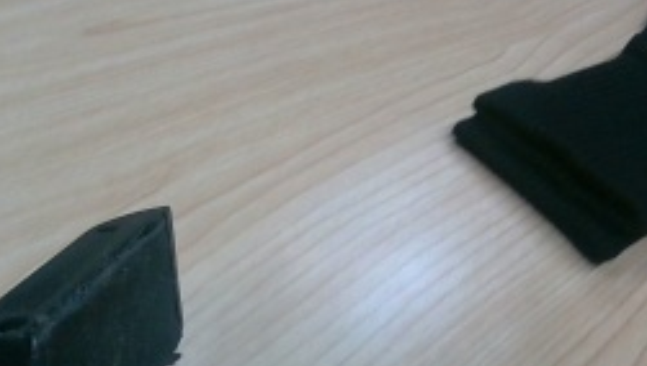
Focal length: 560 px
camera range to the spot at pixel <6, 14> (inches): 9.4
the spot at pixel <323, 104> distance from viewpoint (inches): 8.4
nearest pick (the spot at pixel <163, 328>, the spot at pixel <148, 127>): spot at pixel <163, 328>
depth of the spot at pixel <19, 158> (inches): 7.2
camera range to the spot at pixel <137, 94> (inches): 8.3
